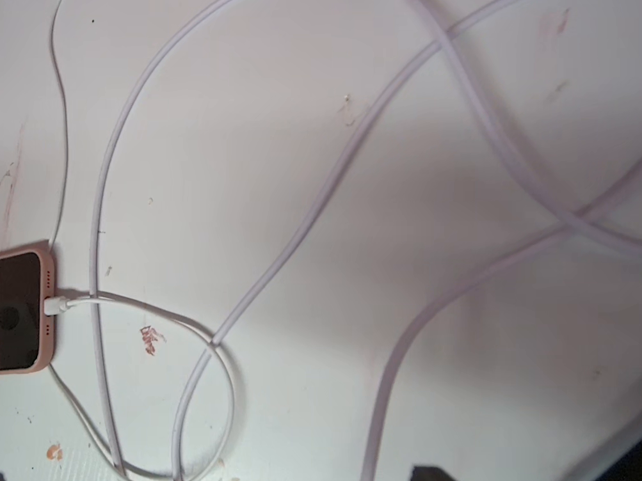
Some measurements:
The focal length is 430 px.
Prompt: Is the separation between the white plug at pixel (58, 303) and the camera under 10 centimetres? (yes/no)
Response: No.

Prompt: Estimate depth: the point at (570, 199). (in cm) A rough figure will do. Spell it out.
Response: Twenty centimetres.

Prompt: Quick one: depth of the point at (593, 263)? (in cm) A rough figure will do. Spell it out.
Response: Nineteen centimetres.

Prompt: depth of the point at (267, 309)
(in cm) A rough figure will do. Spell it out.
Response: Twenty-one centimetres.

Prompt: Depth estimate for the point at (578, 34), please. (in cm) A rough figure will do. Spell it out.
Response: Twenty-one centimetres.

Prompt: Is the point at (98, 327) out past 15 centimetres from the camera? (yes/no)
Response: Yes.

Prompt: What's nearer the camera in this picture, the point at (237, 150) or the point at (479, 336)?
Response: The point at (479, 336).

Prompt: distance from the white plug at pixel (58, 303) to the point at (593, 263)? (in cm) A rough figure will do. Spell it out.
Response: Twenty-six centimetres.

